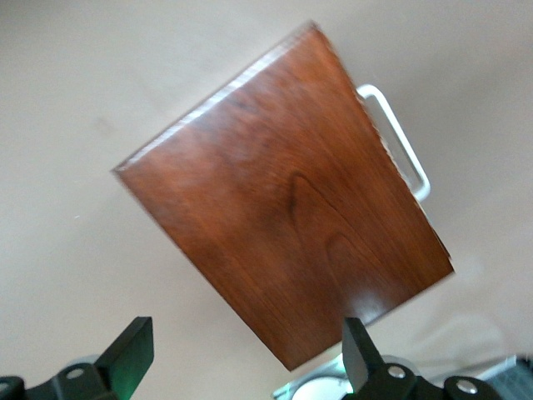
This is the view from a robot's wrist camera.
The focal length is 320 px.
Question: Need the vertical delta between the gripper's pointing axis and the handle at pixel (367, 91) in end-effector coordinates.
Answer: 7.2 inches up.

Question: how far forward must the claw go to be level with the handle at pixel (367, 91)
Answer: About 10.3 inches.

Question: Side offset from my fingertips to the handle at pixel (367, 91)?
Answer: 5.3 inches right.

